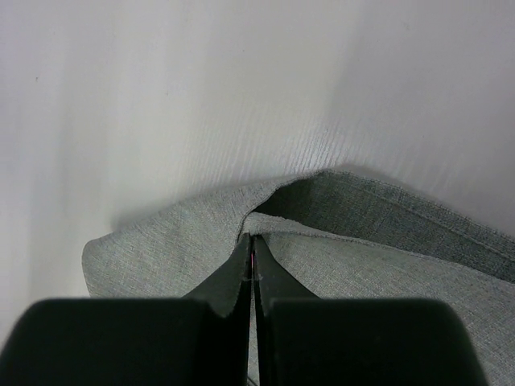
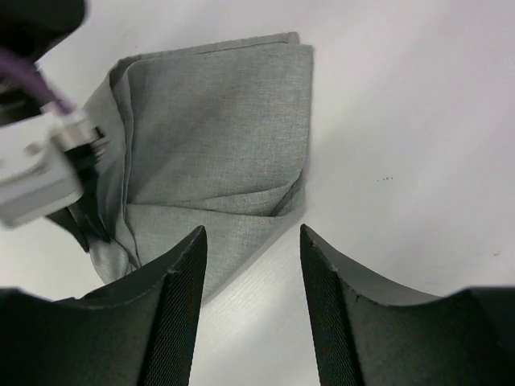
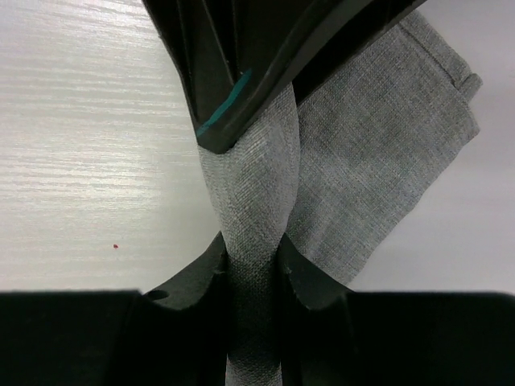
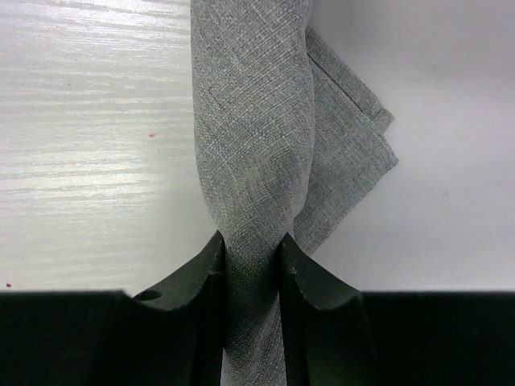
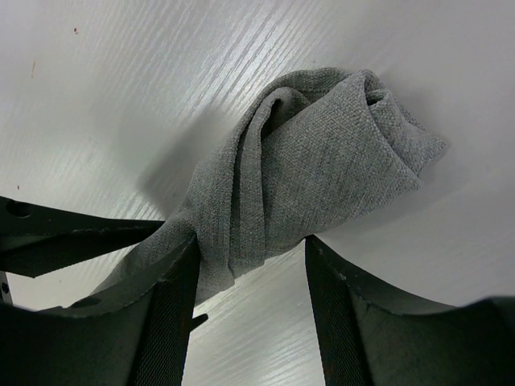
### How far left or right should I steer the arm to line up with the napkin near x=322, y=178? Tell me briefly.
Roughly 27 millimeters to the right for the napkin near x=322, y=178.

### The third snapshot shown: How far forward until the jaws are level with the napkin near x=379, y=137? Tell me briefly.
Roughly 41 millimeters.

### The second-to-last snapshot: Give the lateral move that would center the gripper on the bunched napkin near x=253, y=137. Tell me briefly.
1 millimeter to the right, approximately.

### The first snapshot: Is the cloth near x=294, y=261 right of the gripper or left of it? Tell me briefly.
The cloth near x=294, y=261? right.

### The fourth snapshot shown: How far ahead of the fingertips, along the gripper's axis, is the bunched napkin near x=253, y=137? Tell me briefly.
10 millimeters forward.

